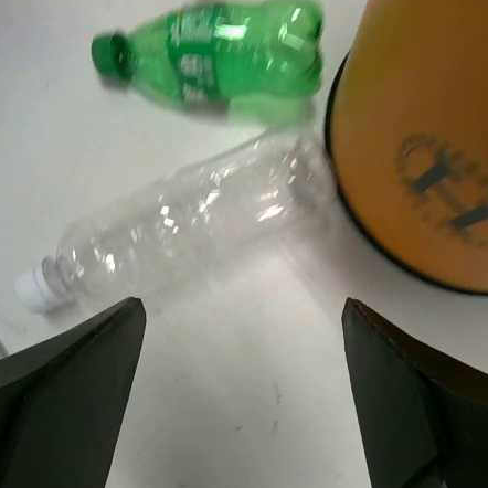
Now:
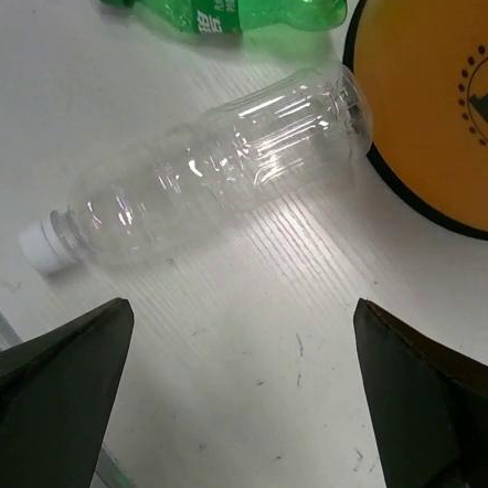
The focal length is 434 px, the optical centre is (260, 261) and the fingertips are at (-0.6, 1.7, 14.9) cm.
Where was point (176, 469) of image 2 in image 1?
out of view
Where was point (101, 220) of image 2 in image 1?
[85, 267]
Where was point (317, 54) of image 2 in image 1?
[299, 119]
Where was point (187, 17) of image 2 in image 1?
[176, 89]
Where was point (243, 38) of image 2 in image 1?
[230, 105]
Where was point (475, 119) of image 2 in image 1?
[414, 198]
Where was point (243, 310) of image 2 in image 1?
[223, 357]
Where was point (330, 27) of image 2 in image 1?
[309, 94]
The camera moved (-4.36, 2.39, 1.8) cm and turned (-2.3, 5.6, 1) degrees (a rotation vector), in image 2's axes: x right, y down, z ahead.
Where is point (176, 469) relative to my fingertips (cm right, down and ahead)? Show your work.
In image 1: out of view, so can't triangulate
Depth by eye ≈ 28.2 cm
Right of the camera ≈ -5.6 cm
Down from the camera ≈ 13.7 cm
Offset = (right, down, depth) - fingertips = (-5.6, 13.7, 28.2) - (-0.6, 1.7, 14.9) = (-5.0, 12.0, 13.3) cm
Between the fingers? no
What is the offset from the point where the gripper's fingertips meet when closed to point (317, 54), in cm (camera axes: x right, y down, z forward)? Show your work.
In image 1: (299, 119)
Lens distortion: small
With the camera's turn undone = (299, 119) rotated by (2.3, -5.6, -1) degrees = (254, 100)
Shift in x = 254 - 317 = -63 px
Pixels from centre = 254 - 260 = -6 px
Depth = (focal length * move right - pixels from centre * move ahead) / shift = (434 * (-4.36) - (-6) * 1.8) / (-63) = (-1892.24 - (-10.8)) / (-63) = -1881.44 / (-63) = 29.9 cm
Right of the camera = (x - centre x) * depth / focal length = (317 - 260) * 29.9 / 434 = 3.9 cm
Down from the camera = (y - centre y) * depth / focal length = (54 - 261) * 29.9 / 434 = -14.3 cm
Offset = (right, down, depth) - fingertips = (3.9, -14.3, 29.9) - (-0.6, 1.7, 14.9) = (4.5, -16.0, 15.0) cm
Between the fingers? no
